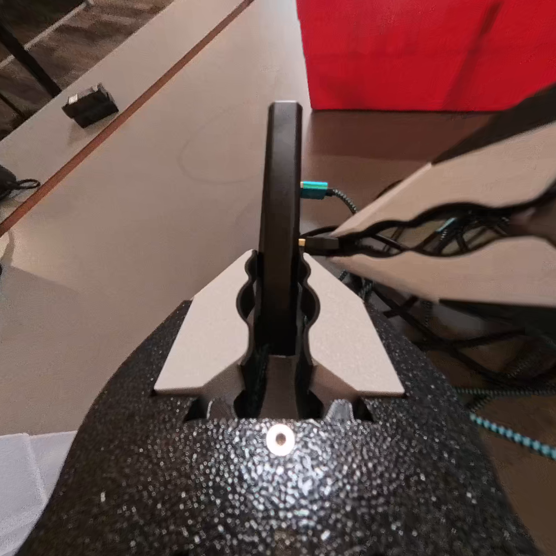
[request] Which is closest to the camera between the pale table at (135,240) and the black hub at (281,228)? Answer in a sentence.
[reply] Measured from the camera, the closer of the pale table at (135,240) and the black hub at (281,228) is the black hub.
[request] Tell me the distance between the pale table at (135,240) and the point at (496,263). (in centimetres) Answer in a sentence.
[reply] The direct distance between the pale table at (135,240) and the point at (496,263) works out to 27.1 cm.
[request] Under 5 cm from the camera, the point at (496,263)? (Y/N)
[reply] N
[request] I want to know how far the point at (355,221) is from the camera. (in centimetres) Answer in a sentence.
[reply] The camera sees the point at (355,221) at a depth of 13.3 cm.
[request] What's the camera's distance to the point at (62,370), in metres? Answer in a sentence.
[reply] The camera is separated from the point at (62,370) by 0.193 m.
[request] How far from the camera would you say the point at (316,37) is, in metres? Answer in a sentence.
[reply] From where the picture was taken, the point at (316,37) is about 0.199 m away.
